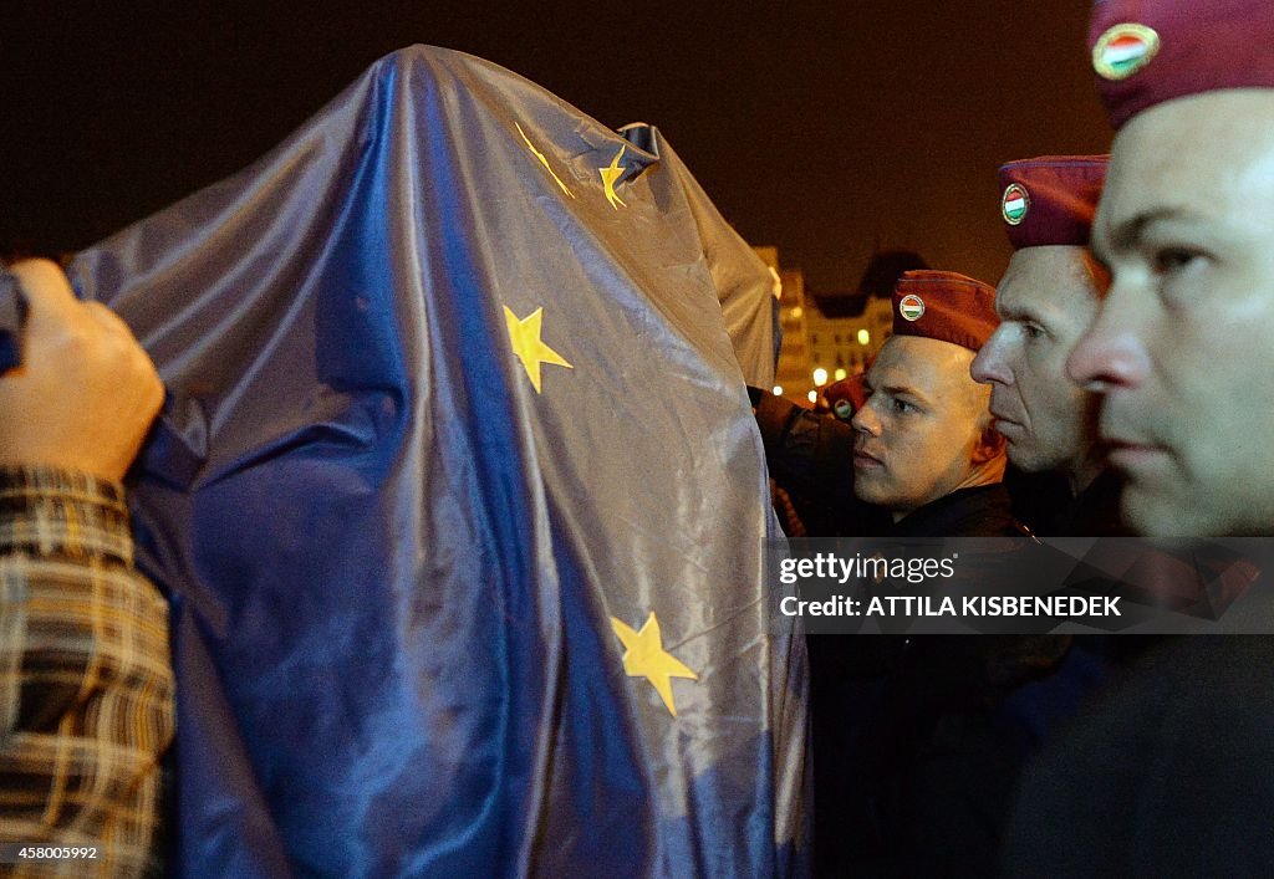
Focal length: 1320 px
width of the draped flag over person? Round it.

0.9m

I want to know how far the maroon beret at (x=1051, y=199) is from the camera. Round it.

1.8m

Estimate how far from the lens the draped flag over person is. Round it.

1.4m

